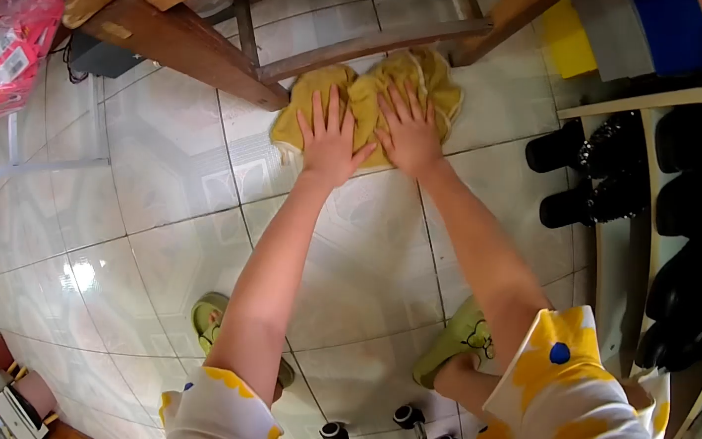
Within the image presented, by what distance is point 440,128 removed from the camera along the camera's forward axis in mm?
459

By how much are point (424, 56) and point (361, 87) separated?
0.415 feet

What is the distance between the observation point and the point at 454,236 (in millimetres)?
349

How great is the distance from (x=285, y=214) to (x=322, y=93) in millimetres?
220

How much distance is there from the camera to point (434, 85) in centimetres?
44.6

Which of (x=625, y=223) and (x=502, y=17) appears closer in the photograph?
(x=502, y=17)

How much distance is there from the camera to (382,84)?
1.426 ft

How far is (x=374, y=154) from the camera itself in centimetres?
46.7

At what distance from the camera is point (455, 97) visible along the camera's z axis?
45.1 cm

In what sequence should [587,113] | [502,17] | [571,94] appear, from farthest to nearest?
[571,94] > [587,113] > [502,17]

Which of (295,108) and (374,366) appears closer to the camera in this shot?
(295,108)

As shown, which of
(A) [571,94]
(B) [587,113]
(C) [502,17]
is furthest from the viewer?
(A) [571,94]

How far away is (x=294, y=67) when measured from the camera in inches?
11.64

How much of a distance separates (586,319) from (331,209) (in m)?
0.403

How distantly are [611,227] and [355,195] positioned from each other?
1.491 feet

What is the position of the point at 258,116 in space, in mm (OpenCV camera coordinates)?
(-158, -168, 478)

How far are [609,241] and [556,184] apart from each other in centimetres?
15.4

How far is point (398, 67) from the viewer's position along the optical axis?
1.422 ft

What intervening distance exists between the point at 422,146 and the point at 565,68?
353 millimetres

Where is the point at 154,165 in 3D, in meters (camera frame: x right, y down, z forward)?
(-0.380, -0.092, 0.494)

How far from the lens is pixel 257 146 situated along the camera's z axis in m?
0.489

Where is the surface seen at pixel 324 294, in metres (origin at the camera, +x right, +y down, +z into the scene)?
(-0.048, 0.134, 0.534)

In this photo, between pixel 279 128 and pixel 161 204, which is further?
pixel 161 204
